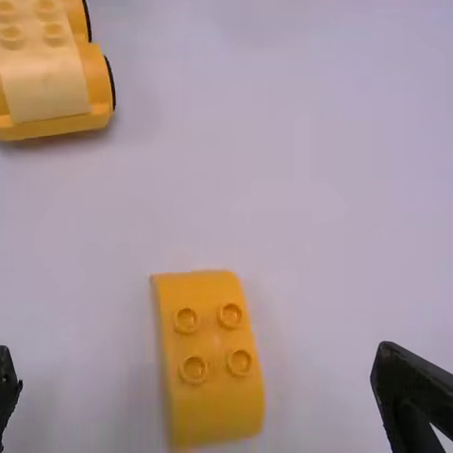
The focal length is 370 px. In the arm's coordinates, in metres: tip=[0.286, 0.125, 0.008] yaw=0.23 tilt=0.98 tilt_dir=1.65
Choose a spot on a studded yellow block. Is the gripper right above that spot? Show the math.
Studded yellow block: pixel (212, 377)
Spot straight below the gripper: (176, 380)
Error right in the picture ~ 0.012 m
Error up in the picture ~ 0.001 m
Picture right, in the arm's axes = (cos(yaw), sin(yaw)) = (cos(0.23), sin(0.23)) = (0.974, 0.228)
Picture up, in the arm's axes = (-sin(yaw), cos(yaw)) = (-0.228, 0.974)
Move = error right * picture right + error up * picture up = 0.012 * (0.974, 0.228) + 0.001 * (-0.228, 0.974) = (0.011, 0.004) m
Goal = tip + move = (0.286, 0.125) + (0.011, 0.004) = (0.297, 0.129) m
Length of the move = sqrt(0.011**2 + 0.004**2) = 0.012 m
Lined up (within 0.02 m)? 0.012 < 0.02, so yes
